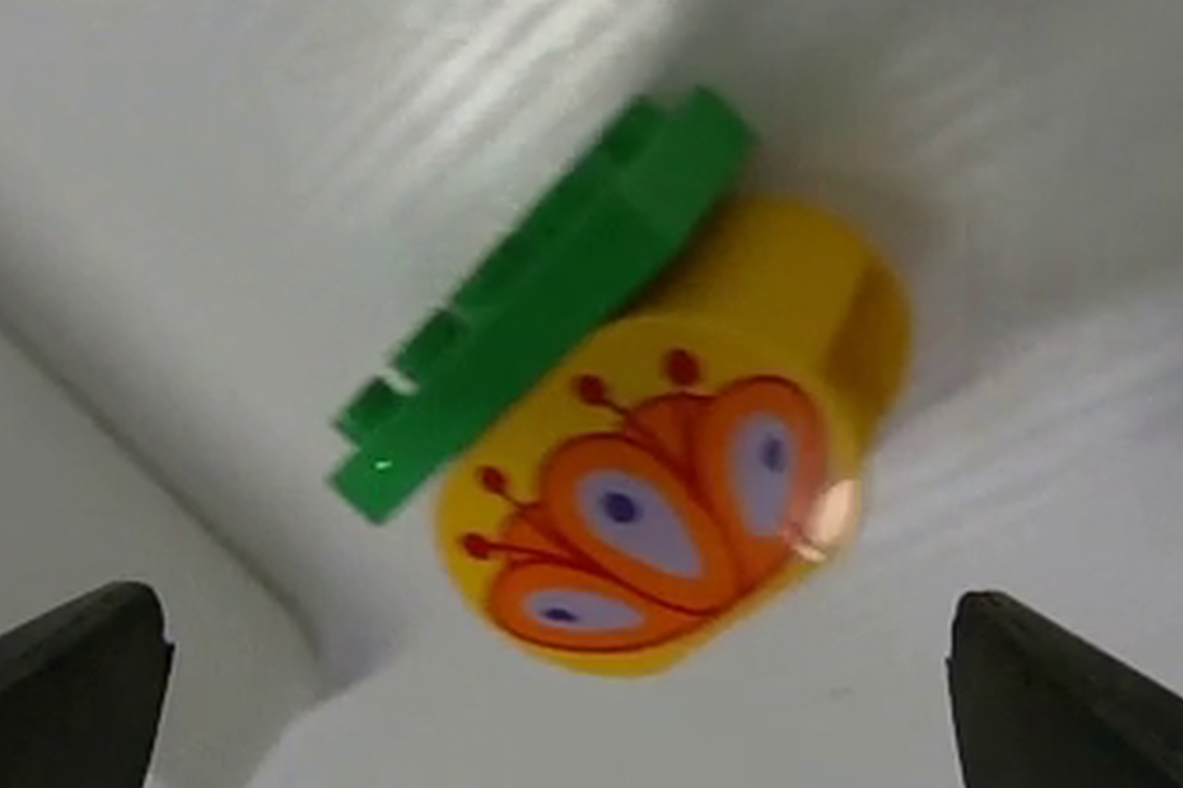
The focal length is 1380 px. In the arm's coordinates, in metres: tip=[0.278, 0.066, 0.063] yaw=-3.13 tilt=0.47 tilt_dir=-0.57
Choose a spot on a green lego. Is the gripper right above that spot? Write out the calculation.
Green lego: at (610, 225)
Where the gripper would land: (617, 520)
Error right in the picture ≈ -0.003 m
Error up in the picture ≈ 0.037 m
Picture right, in the arm's axes = (cos(yaw), sin(yaw)) = (cos(-3.13), sin(-3.13)) = (-1.000, -0.012)
Picture up, in the arm's axes = (-sin(yaw), cos(yaw)) = (0.012, -1.000)
Move = error right × picture right + error up × picture up = -0.003 × (-1.000, -0.012) + 0.037 × (0.012, -1.000) = (0.003, -0.037) m
New position = tip + move = (0.278, 0.066) + (0.003, -0.037) = (0.281, 0.029) m
Length of the move = √(0.003² + (-0.037)²) = 0.037 m
Lined up (within 0.02 m)? 0.037 ≥ 0.02, so no
